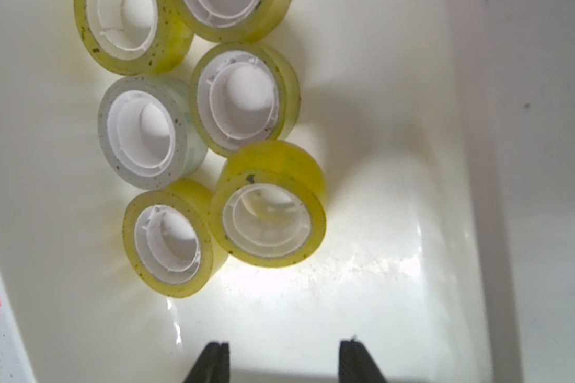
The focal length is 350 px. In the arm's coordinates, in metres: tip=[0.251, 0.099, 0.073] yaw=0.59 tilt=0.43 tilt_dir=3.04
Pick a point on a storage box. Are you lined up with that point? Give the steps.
Storage box: at (374, 311)
Spot straight below the gripper: (329, 254)
Error right in the image ≈ 0.020 m
Error up in the image ≈ -0.022 m
Image right, in the arm's axes = (cos(yaw), sin(yaw)) = (cos(0.59), sin(0.59)) = (0.831, 0.556)
Image up, in the arm's axes = (-sin(yaw), cos(yaw)) = (-0.556, 0.831)
Move = error right * image right + error up * image up = 0.020 * (0.831, 0.556) + (-0.022) * (-0.556, 0.831) = (0.029, -0.007) m
Target = tip + move = (0.251, 0.099) + (0.029, -0.007) = (0.280, 0.092) m
Distance to move = sqrt(0.029^2 + (-0.007)^2) = 0.030 m
Lined up (within 0.02 m)? 0.030 >= 0.02, so no
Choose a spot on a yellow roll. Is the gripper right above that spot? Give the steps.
Yellow roll: at (268, 217)
Spot straight below the gripper: (329, 254)
Error right in the image ≈ -0.024 m
Error up in the image ≈ 0.017 m
Image right, in the arm's axes = (cos(yaw), sin(yaw)) = (cos(0.59), sin(0.59)) = (0.831, 0.556)
Image up, in the arm's axes = (-sin(yaw), cos(yaw)) = (-0.556, 0.831)
Move = error right * image right + error up * image up = -0.024 * (0.831, 0.556) + 0.017 * (-0.556, 0.831) = (-0.029, 0.001) m
Target = tip + move = (0.251, 0.099) + (-0.029, 0.001) = (0.222, 0.100) m
Distance to move = sqrt((-0.029)^2 + 0.001^2) = 0.029 m
Lined up (within 0.02 m)? 0.029 >= 0.02, so no
